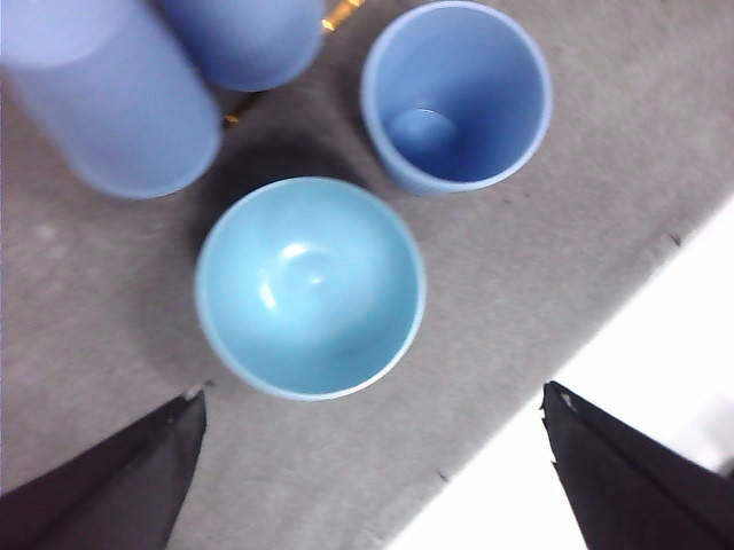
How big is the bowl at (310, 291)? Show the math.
Physical size: about 12.2 cm
Edge pixels: (195, 288), (424, 288)
Apparent size = 424 - 195 = 229 px
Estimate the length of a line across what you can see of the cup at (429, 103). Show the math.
Physical size: about 8.5 cm
Edge pixels: (366, 125), (546, 65)
Apparent size = sqrt((546 - 366)^2 + (125 - 65)^2) = 190 px
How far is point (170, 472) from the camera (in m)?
0.105
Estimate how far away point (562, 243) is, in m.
0.344
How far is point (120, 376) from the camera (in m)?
0.329
